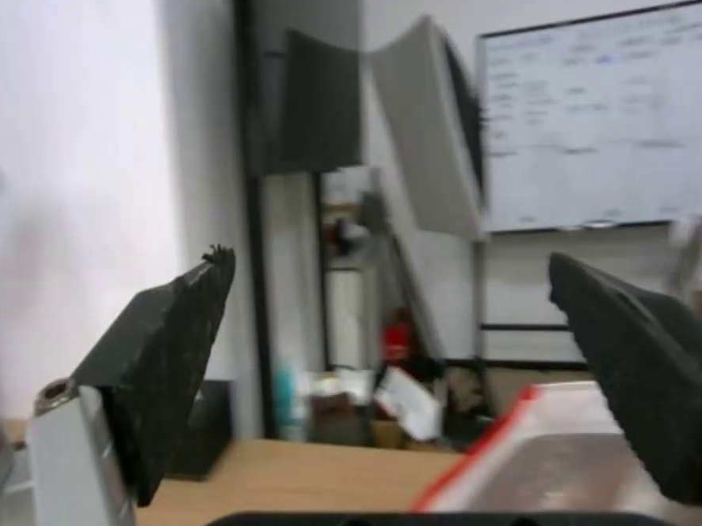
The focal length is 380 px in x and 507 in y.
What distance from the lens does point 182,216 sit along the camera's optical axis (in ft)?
2.56

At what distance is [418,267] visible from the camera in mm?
3028

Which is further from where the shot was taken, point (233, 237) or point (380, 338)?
point (380, 338)

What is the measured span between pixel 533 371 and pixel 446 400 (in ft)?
2.92

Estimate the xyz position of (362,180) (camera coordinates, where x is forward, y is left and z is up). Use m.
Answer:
(2.867, -0.094, 0.456)

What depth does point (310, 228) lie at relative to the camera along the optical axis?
1.38 m

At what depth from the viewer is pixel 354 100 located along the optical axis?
147.7cm

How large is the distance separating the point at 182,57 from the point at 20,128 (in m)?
0.36

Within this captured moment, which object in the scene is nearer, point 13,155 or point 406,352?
point 13,155

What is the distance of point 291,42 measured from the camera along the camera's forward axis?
968 millimetres

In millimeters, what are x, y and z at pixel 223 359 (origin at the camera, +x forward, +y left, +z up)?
(922, 300, -171)

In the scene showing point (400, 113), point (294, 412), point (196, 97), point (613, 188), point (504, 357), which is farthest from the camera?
point (504, 357)

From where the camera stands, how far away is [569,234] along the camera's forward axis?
264.9cm

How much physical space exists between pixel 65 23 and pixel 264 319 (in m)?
0.59

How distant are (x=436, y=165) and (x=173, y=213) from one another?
1152 mm

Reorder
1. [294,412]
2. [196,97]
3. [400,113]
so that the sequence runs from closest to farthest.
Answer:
[196,97] → [294,412] → [400,113]

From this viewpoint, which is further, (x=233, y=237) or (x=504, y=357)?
(x=504, y=357)

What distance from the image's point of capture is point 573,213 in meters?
2.50

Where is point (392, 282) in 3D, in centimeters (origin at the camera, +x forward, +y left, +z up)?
(293.1, -32.4, -11.3)

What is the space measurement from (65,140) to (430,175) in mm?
1316

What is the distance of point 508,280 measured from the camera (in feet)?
9.28

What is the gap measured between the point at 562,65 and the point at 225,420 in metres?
2.58

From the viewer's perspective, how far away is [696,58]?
7.387ft
